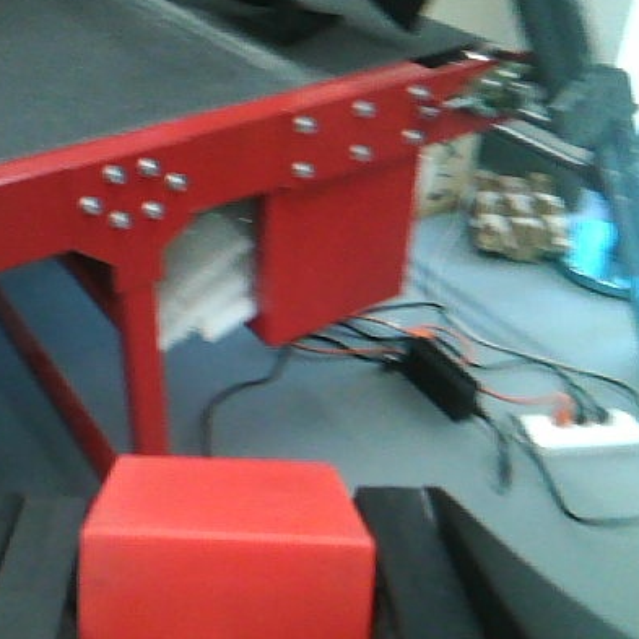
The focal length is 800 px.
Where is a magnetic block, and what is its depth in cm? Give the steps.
Pixel: (221, 613)
Endpoints: (78, 598), (372, 603)
Size in pixels = √((372 - 78)² + (603 - 598)²) = 294 px
True size ≈ 3.5 cm
Distance = focal length × true size / size in pixels = 800 × 3.5 / 294 = 9.5 cm
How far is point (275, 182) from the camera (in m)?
0.947
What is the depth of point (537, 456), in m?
1.488
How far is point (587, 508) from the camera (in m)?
1.404
